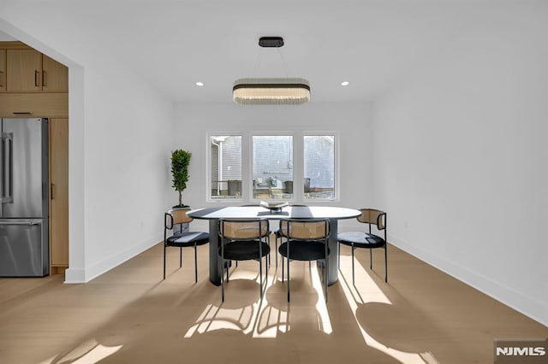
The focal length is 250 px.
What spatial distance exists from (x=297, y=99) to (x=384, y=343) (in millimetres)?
2485

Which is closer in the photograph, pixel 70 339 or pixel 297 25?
pixel 70 339

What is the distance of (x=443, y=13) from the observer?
2484 mm

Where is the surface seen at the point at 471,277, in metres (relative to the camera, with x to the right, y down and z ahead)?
(2.24, 1.08, 2.81)

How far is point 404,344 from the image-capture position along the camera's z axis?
6.05 feet

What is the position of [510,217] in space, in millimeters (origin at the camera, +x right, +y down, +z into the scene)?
(2282, 343, 2389)

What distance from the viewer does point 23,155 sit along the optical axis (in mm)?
2967

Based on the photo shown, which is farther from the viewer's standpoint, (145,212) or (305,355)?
(145,212)

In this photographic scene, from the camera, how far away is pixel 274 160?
5547mm

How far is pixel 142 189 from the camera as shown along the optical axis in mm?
4195

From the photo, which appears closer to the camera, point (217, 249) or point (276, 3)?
point (276, 3)

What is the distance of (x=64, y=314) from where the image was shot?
88.2 inches

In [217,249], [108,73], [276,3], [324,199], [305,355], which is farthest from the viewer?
[324,199]

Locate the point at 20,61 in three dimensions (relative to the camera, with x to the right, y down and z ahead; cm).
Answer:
(-313, -149, 306)

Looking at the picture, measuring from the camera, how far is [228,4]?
7.86 feet

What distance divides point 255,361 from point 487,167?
2.91m

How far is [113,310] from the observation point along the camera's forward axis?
232 cm

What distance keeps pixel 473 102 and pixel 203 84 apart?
3.92 m

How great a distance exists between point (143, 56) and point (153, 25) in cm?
87

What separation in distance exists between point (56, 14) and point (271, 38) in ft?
7.35

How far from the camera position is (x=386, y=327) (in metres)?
2.05

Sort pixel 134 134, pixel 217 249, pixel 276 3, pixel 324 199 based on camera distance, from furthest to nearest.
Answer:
pixel 324 199 > pixel 134 134 > pixel 217 249 > pixel 276 3

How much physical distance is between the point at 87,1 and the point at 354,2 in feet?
8.36
